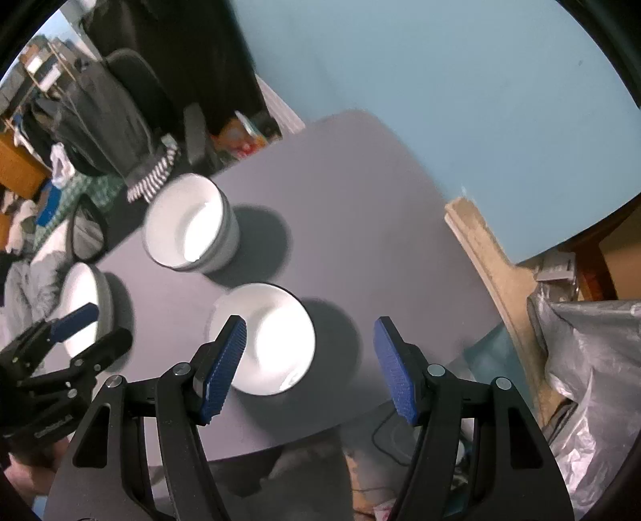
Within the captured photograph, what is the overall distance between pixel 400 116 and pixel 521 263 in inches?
9.50

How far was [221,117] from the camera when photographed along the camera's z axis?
96.0 cm

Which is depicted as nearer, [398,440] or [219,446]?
[219,446]

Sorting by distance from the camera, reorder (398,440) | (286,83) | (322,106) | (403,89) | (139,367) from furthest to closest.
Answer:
(398,440) → (286,83) → (322,106) → (139,367) → (403,89)

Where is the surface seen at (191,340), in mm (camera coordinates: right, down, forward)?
(-154, 104, 282)

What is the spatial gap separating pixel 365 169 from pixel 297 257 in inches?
5.86

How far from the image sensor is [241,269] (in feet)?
0.975

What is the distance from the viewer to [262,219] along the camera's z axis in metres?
0.311

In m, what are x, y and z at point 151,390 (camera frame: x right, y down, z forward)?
(-0.056, 0.046, 0.066)

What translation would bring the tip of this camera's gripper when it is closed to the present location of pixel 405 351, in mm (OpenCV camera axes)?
(36, -2, -43)

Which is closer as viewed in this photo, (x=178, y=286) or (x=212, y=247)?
(x=212, y=247)

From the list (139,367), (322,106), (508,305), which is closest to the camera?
(508,305)

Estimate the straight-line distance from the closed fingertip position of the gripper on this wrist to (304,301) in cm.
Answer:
14.7

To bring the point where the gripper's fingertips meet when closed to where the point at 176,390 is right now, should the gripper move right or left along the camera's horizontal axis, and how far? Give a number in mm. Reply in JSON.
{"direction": "left", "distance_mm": 44}

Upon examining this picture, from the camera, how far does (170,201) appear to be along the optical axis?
27.1cm

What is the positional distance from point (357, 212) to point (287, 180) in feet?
0.343

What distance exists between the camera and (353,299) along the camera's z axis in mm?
269

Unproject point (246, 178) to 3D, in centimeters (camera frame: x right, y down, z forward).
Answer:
(-9.0, -11.7, 33.2)

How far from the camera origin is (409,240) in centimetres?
27.7

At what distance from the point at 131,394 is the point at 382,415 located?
987 mm

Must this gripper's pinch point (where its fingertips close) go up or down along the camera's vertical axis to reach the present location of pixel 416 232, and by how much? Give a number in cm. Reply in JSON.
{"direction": "up", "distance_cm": 7.0}

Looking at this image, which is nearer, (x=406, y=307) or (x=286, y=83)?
(x=406, y=307)

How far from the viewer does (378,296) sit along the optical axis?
266 millimetres

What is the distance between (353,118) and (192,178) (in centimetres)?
25.4

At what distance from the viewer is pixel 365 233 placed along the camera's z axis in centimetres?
28.7

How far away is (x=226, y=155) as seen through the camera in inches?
32.89

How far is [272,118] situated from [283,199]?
94.1 cm
